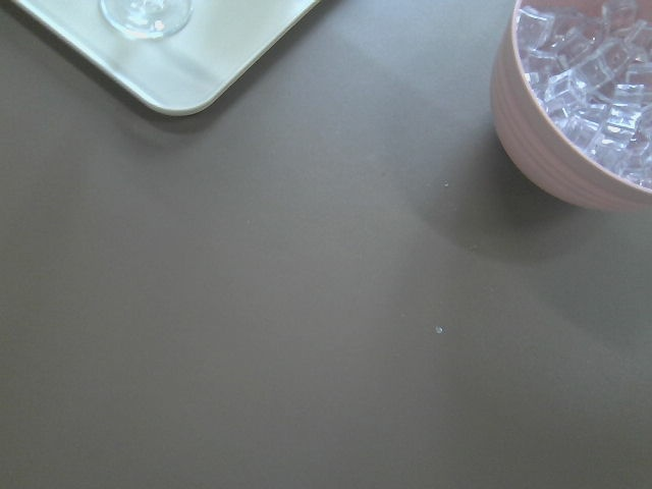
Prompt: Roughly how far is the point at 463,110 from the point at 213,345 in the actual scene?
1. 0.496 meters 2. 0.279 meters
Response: 2

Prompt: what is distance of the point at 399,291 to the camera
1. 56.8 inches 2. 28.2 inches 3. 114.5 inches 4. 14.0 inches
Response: 4

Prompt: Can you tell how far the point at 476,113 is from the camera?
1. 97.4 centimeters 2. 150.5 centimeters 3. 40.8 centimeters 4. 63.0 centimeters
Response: 3

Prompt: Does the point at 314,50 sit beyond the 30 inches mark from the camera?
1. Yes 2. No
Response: 2

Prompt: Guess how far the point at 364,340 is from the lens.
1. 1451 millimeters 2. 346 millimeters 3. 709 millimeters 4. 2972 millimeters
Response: 2

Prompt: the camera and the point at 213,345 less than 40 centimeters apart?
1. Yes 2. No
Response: 1

